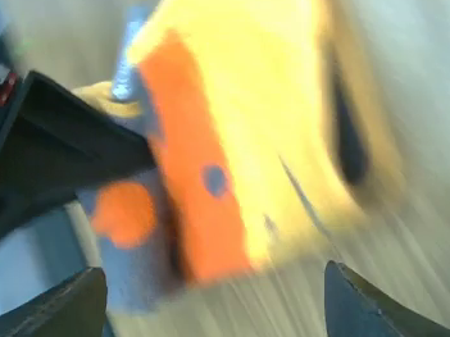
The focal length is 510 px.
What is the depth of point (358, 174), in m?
0.193
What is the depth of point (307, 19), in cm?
19.0
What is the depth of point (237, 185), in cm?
24.0
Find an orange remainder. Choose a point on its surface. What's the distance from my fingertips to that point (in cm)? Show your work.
Where the fingertips would meet: at (214, 275), depth ≈ 14.9 cm
Orange remainder: at (185, 145), depth ≈ 26.6 cm
Forward = object depth − fingertip depth = 26.6 − 14.9 = 11.7 cm
Right of the fingertips ≈ -1.9 cm
Down from the fingertips ≈ -5.3 cm
Total distance = √(forward² + right² + down²) = √(11.7² + (-1.9)² + (-5.3)²) = 13.0 cm
